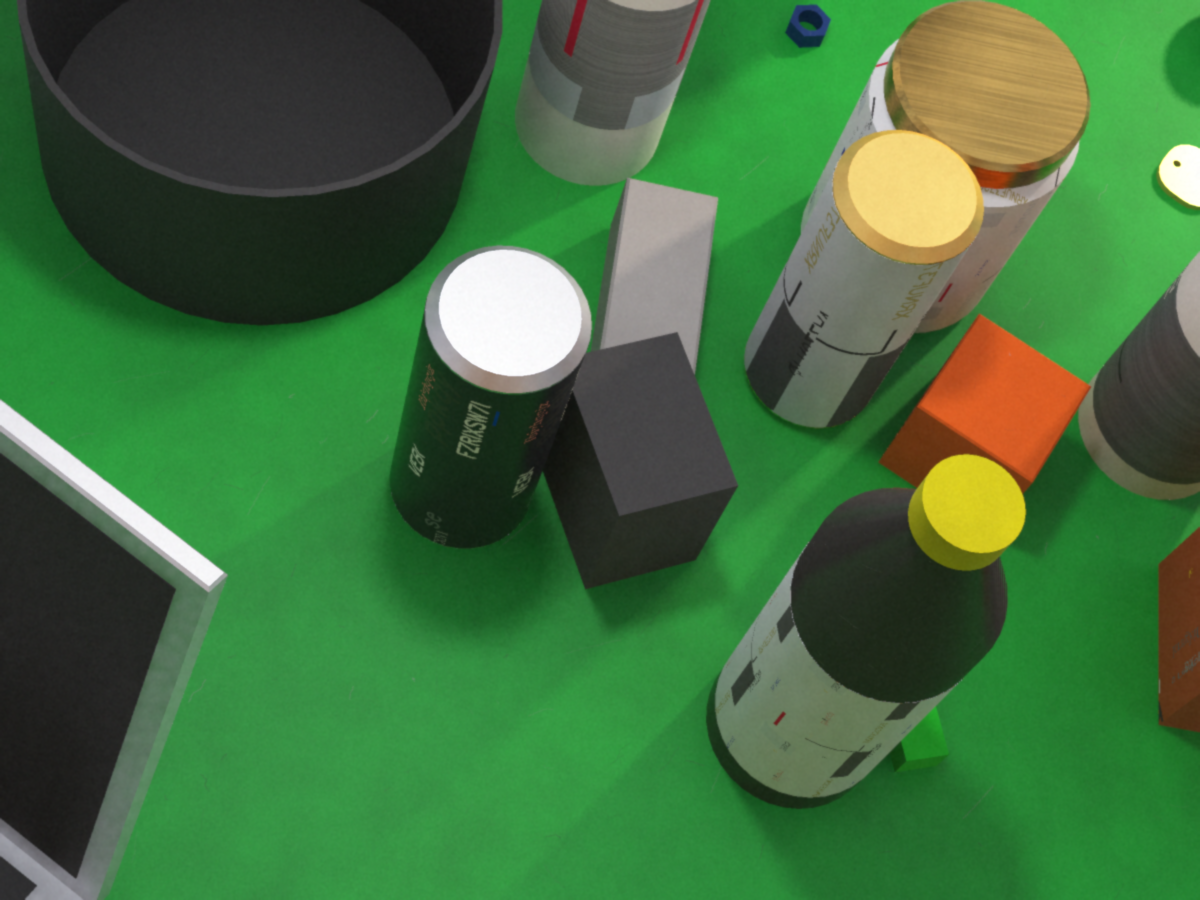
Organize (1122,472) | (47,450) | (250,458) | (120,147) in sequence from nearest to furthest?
(47,450), (120,147), (250,458), (1122,472)

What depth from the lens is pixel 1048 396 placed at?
0.783m

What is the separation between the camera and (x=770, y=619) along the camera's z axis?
0.676 m

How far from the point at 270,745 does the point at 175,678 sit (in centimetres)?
15.1

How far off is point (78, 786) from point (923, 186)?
1.102 feet

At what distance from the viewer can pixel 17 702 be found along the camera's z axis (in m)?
0.630

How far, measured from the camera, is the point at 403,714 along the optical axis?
29.05 inches

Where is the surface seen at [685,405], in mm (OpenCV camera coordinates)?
(30, -15, 733)

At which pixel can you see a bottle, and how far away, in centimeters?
(866, 633), 62.0 centimeters

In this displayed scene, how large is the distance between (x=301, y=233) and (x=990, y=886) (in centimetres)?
33.6

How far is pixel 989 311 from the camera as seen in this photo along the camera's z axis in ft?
2.804

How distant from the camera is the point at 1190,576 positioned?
30.86 inches

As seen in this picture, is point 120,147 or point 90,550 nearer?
point 90,550

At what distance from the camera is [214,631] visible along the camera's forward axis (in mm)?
739

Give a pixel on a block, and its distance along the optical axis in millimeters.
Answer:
(656, 267), 792 millimeters

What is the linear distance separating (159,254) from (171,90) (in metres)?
0.101

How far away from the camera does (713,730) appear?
747 mm

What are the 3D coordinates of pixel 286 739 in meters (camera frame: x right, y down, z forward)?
(-0.108, 0.100, 0.727)

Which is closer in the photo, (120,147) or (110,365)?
(120,147)
